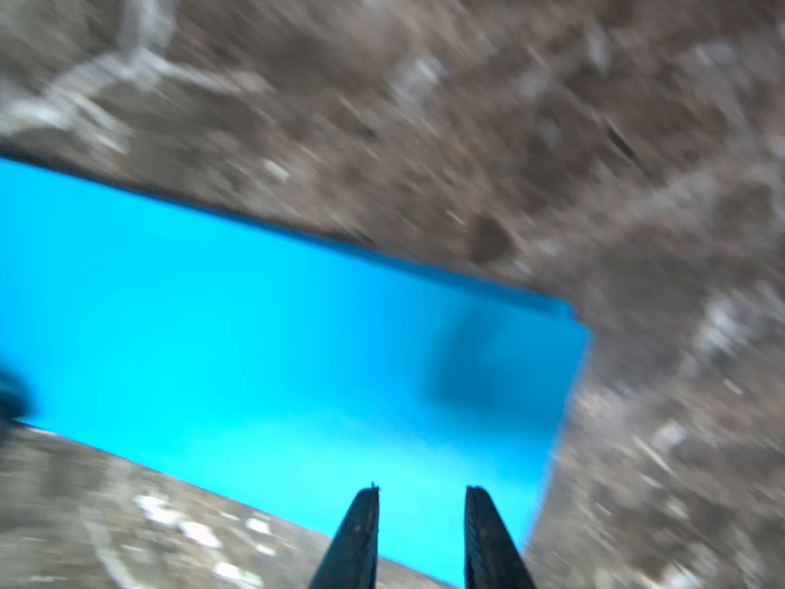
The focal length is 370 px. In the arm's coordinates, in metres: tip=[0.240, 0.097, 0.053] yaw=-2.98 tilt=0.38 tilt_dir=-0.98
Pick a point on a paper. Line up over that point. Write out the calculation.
Paper: pixel (238, 353)
Spot straight below the gripper: (439, 421)
Gap right in the picture ≈ -0.078 m
Gap up in the picture ≈ 0.022 m
Picture right, in the arm's axes = (cos(yaw), sin(yaw)) = (cos(-2.98), sin(-2.98)) = (-0.987, -0.161)
Picture up, in the arm's axes = (-sin(yaw), cos(yaw)) = (0.161, -0.987)
Move = gap right × picture right + gap up × picture up = -0.078 × (-0.987, -0.161) + 0.022 × (0.161, -0.987) = (0.081, -0.009) m
Target = tip + move = (0.240, 0.097) + (0.081, -0.009) = (0.321, 0.088) m
Distance to move = √(0.081² + (-0.009)²) = 0.081 m
Already lined up (within 0.02 m)? 0.081 ≥ 0.02, so no
